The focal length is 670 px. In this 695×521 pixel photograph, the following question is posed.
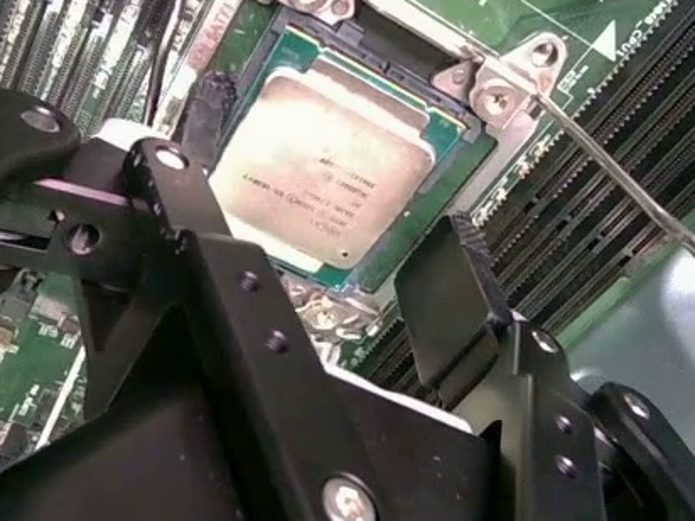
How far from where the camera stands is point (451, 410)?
0.121 m

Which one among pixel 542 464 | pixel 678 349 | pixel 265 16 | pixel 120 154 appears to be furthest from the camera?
pixel 678 349

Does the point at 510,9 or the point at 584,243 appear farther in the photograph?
the point at 584,243

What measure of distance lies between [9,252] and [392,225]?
9.5 cm

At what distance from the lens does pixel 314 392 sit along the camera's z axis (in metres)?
0.076

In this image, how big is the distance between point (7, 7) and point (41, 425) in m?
0.134

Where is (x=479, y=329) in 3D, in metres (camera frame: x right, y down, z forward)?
(0.024, 0.012, 0.126)

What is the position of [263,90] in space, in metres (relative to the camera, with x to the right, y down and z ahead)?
(-0.018, -0.036, 0.138)

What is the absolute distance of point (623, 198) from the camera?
16.4 cm

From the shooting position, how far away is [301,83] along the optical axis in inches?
5.39

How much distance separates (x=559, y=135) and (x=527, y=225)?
0.023m

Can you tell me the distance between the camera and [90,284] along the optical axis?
0.343ft

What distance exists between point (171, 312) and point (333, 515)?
38 mm

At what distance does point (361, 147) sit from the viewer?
0.477ft

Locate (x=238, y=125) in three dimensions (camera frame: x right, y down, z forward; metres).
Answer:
(-0.024, -0.029, 0.142)

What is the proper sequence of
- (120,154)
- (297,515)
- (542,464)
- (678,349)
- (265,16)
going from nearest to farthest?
(297,515)
(542,464)
(120,154)
(265,16)
(678,349)

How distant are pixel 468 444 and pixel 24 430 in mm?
166

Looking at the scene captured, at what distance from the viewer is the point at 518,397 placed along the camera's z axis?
0.102m

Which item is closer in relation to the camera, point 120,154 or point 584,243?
point 120,154

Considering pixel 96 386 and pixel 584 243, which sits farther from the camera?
pixel 584 243

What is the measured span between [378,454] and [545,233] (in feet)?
0.329

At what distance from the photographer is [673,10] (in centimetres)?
14.0

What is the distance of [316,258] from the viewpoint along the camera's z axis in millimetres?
163
